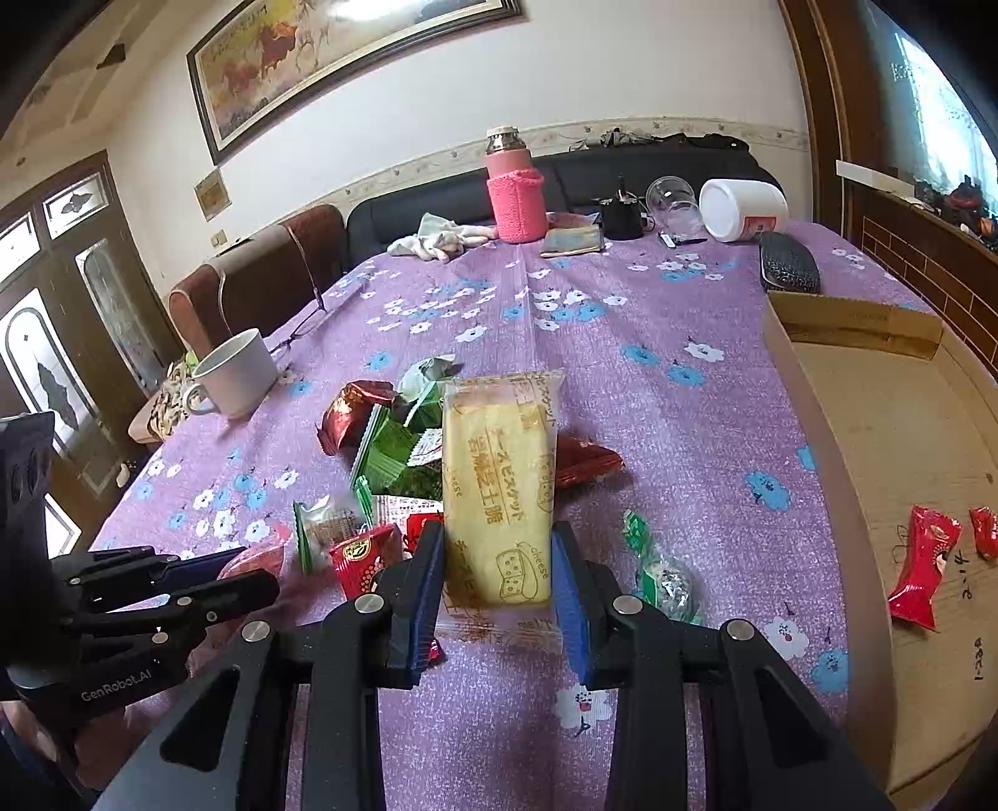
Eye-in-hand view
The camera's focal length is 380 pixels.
Input: Any yellow pack in view?
Output: yes
